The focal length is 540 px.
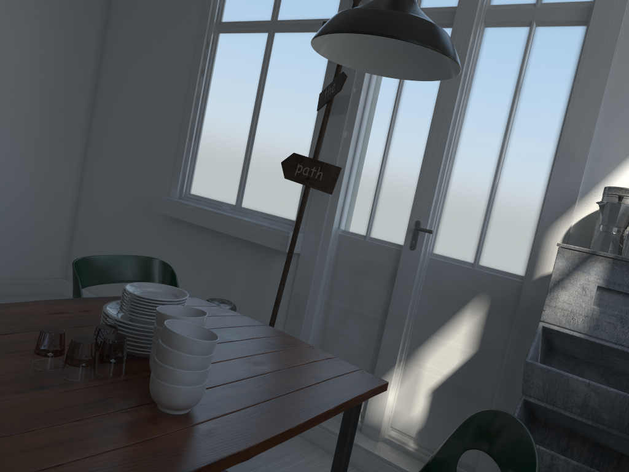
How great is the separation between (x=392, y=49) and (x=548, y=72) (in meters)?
0.89

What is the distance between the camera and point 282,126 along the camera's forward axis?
392cm

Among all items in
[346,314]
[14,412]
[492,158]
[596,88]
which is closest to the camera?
[14,412]

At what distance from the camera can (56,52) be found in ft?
16.3

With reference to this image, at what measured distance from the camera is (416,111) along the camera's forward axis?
3.28 metres

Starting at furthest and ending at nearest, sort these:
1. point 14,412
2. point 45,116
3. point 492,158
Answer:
point 45,116
point 492,158
point 14,412

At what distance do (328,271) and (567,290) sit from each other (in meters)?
1.76

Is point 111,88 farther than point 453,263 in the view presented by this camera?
Yes

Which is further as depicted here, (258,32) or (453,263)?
(258,32)

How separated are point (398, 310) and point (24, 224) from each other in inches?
148

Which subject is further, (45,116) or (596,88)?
(45,116)

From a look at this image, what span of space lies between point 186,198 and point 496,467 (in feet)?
9.85

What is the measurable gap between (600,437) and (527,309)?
2.59 ft

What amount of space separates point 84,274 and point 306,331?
1532 millimetres

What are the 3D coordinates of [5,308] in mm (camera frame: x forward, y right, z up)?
(1858, -1053, -212)

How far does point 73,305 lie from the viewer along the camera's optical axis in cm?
204

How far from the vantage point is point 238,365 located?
1.77 m

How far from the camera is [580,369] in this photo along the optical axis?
2.24m

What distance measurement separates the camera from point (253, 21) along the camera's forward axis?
4140 mm

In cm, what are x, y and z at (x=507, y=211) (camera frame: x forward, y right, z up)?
(293, 104, 18)

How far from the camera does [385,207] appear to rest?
3.39 meters

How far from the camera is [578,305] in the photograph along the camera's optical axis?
2.06 metres

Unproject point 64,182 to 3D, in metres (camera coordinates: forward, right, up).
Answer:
(5.28, -2.43, 0.62)
